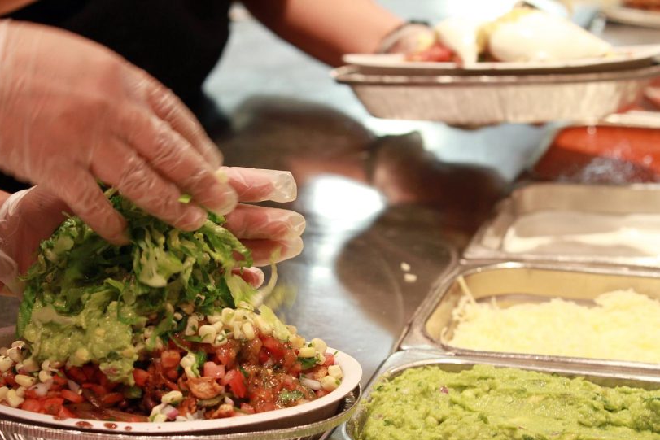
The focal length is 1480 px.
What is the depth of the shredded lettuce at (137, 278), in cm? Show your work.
Edges: (27, 350), (220, 218)
True size ≈ 12.7 cm
Size in the image = √((220 − 27)² + (350 − 218)²) = 234 px
Distance from the camera = focal length × true size ÷ size in the image = 1480 × 12.7 ÷ 234 = 80.3 cm
